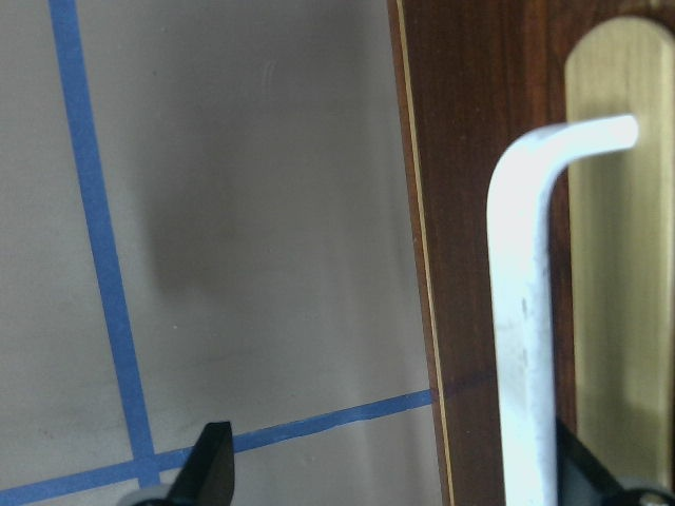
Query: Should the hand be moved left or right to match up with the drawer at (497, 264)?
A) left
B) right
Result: B) right
